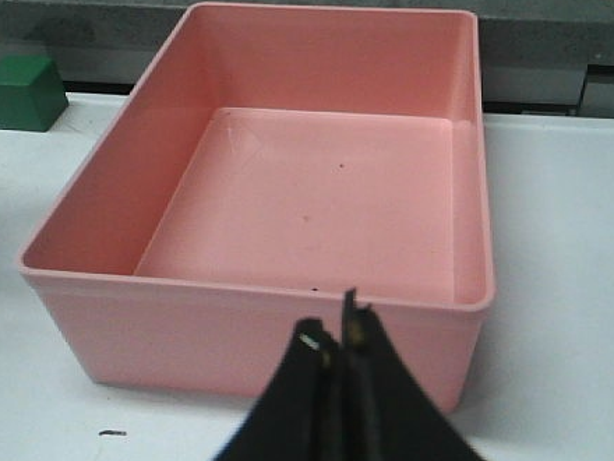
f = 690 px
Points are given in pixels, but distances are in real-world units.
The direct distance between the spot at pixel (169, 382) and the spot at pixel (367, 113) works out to 30.9 cm.
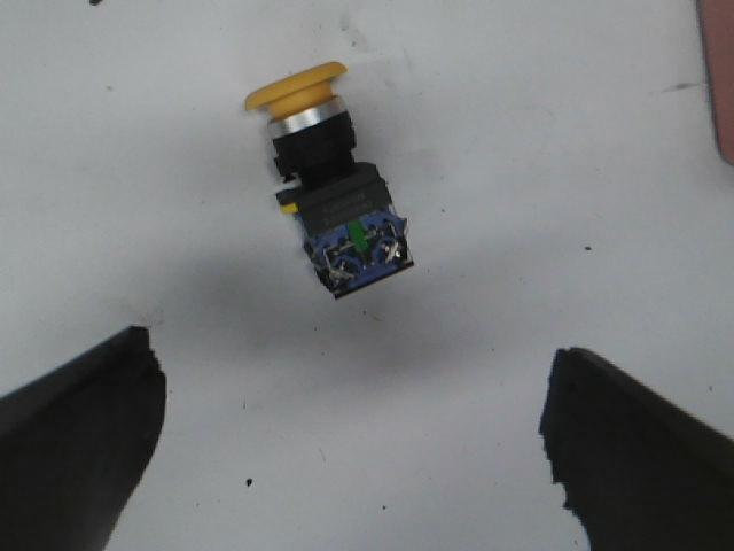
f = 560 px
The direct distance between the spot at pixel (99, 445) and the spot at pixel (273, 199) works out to 14.0 cm.
